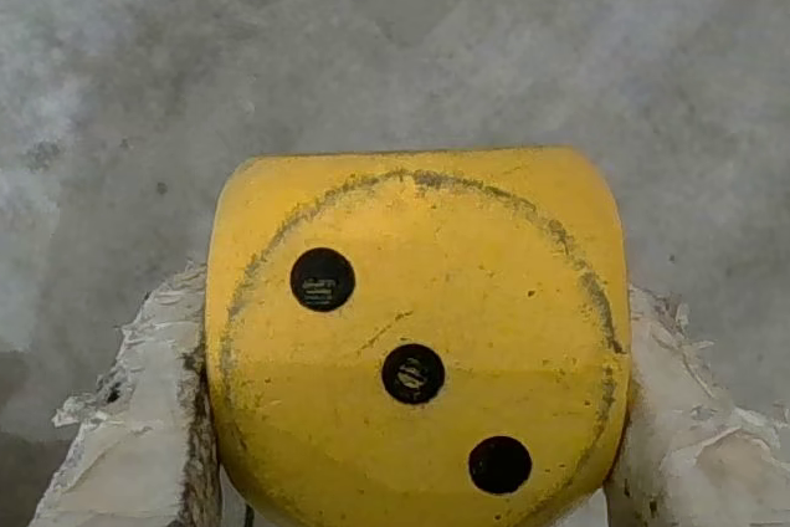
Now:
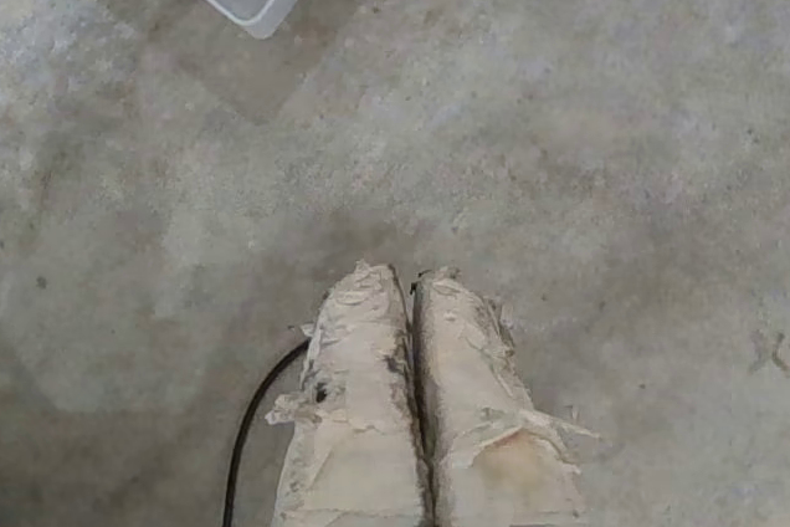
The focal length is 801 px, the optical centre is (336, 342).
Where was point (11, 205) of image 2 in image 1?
[139, 105]
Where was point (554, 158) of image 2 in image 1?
[701, 115]
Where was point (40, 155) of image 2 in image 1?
[174, 57]
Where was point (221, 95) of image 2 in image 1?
[368, 13]
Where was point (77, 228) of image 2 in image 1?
[204, 135]
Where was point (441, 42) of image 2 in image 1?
out of view
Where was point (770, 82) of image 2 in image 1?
out of view
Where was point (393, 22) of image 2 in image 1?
out of view
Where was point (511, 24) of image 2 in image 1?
out of view
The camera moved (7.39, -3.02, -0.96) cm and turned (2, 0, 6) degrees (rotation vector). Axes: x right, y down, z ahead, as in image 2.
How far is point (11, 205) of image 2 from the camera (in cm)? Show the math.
Match in image 1: (139, 105)
Lens distortion: small
With the camera's turn undone = (139, 105) rotated by (-2, 0, -6) degrees = (119, 157)
Shift in x = 119 - 11 = 108 px
Pixels from centre = 119 - 336 = -217 px
Depth = (focal length * move right - pixels from centre * move ahead) / shift = (801 * 7.39 - (-217) * (-0.96)) / 108 = (5919.39 - 208.32) / 108 = 5711.07 / 108 = 52.9 cm
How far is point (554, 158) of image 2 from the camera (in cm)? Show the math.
Match in image 1: (701, 115)
Lens distortion: small
With the camera's turn undone = (701, 115) rotated by (-2, 0, -6) degrees = (673, 108)
Shift in x = 673 - 554 = 119 px
Pixels from centre = 673 - 336 = 337 px
Depth = (focal length * move right - pixels from centre * move ahead) / shift = (801 * 7.39 - 337 * (-0.96)) / 119 = (5919.39 - (-323.52)) / 119 = 6242.91 / 119 = 52.5 cm
